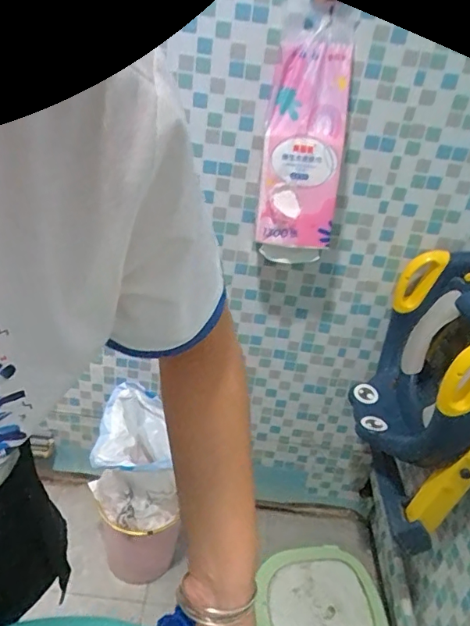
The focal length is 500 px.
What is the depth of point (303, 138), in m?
0.86
